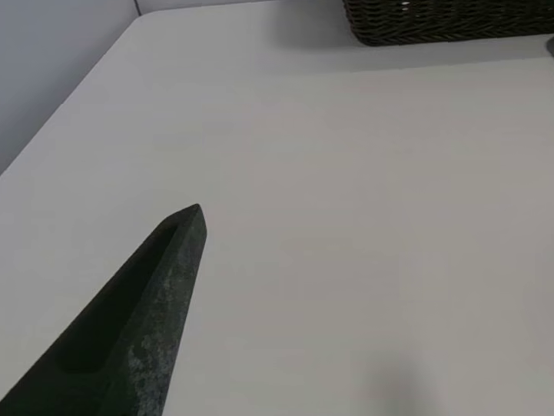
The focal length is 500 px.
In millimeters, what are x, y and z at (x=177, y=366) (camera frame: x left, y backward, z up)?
(42, -216, -68)

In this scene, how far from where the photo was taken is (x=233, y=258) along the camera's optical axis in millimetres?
264

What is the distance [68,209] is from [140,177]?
1.86 inches

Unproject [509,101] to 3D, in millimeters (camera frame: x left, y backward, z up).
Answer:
(-167, -341, 77)

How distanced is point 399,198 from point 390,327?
90mm

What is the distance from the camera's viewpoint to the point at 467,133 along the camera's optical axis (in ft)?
1.044

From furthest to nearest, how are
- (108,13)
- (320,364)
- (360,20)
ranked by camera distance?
(108,13), (360,20), (320,364)

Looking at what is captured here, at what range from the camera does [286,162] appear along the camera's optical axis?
1.073ft

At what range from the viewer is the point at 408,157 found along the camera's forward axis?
0.309 m

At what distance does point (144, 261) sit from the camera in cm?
10.2

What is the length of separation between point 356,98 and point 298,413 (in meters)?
0.257

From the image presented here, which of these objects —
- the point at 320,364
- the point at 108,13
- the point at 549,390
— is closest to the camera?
the point at 549,390

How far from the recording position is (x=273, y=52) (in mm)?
475

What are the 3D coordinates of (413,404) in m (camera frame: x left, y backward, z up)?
(-0.052, -0.182, -0.076)

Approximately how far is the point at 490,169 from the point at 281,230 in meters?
0.130

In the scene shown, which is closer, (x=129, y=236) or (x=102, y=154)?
(x=129, y=236)

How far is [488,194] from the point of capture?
0.877 feet

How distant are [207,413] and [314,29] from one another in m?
0.410

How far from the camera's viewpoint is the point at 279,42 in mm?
494

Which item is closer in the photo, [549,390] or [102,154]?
[549,390]

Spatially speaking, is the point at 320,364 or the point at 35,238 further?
the point at 35,238

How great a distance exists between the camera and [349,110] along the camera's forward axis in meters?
0.367

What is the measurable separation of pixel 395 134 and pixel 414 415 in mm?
201
